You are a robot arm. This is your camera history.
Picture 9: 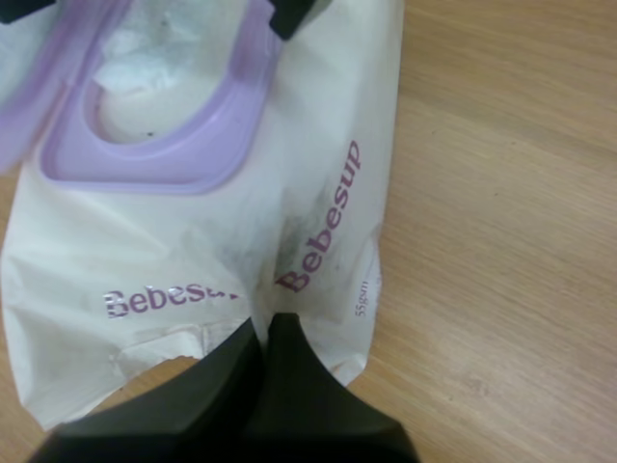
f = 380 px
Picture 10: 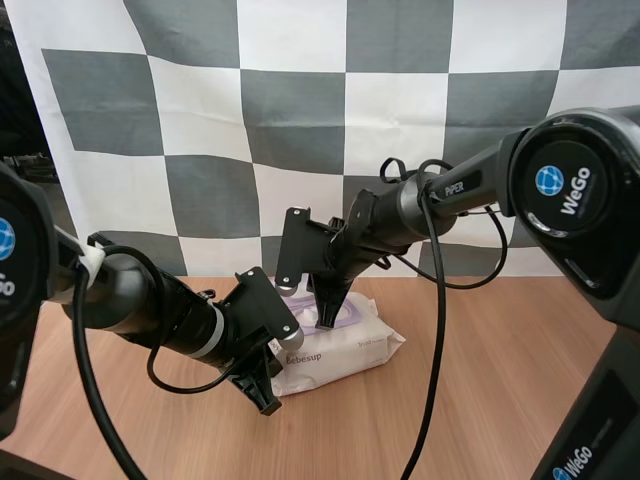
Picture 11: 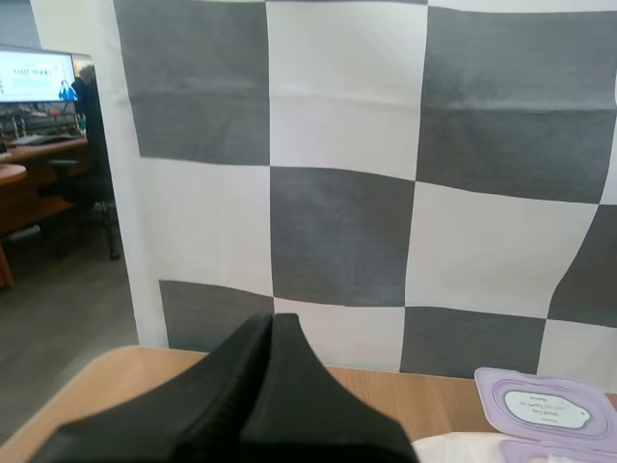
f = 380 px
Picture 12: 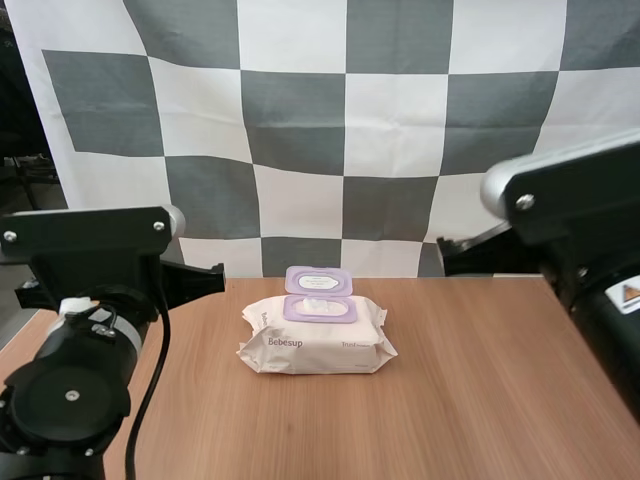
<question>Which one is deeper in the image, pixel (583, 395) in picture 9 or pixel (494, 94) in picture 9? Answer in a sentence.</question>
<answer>Of the pair pixel (494, 94) in picture 9 and pixel (583, 395) in picture 9, the one farther out is pixel (494, 94) in picture 9.</answer>
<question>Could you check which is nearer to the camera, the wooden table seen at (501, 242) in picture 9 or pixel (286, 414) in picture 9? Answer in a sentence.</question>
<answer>Weighing the wooden table seen at (501, 242) in picture 9 against pixel (286, 414) in picture 9 for camera distance, the nearer is pixel (286, 414) in picture 9.</answer>
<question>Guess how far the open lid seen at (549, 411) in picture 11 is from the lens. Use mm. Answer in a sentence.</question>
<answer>The open lid seen at (549, 411) in picture 11 is at a depth of 311 mm.</answer>
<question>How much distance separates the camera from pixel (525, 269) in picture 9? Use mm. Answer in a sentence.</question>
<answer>From where the picture was taken, pixel (525, 269) in picture 9 is about 151 mm away.</answer>
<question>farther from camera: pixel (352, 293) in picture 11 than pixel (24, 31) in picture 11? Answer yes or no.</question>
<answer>no</answer>
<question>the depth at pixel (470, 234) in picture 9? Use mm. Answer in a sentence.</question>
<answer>Pixel (470, 234) in picture 9 appears at a camera distance of 159 mm.</answer>
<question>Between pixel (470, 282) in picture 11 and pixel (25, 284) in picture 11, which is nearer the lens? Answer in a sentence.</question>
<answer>From the camera's viewpoint, the closer of pixel (25, 284) in picture 11 and pixel (470, 282) in picture 11 is pixel (470, 282) in picture 11.</answer>
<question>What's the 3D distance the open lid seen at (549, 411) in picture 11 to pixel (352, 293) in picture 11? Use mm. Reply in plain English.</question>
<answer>Straight-line distance, the open lid seen at (549, 411) in picture 11 to pixel (352, 293) in picture 11: 213 mm.</answer>
